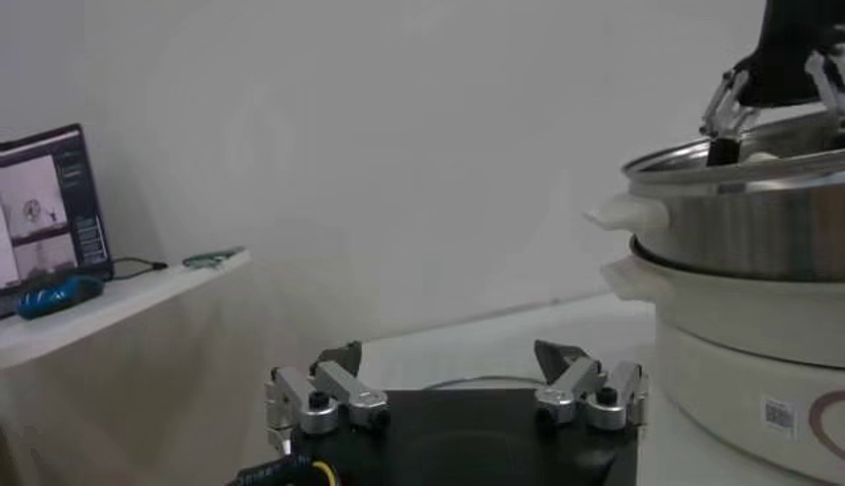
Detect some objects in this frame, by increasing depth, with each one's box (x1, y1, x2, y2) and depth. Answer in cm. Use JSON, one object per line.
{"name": "white electric steamer pot", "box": [588, 114, 845, 483], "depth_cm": 27.3}
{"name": "blue computer mouse", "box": [16, 275, 104, 320], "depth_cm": 47.5}
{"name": "black laptop", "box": [0, 124, 114, 316], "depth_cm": 70.9}

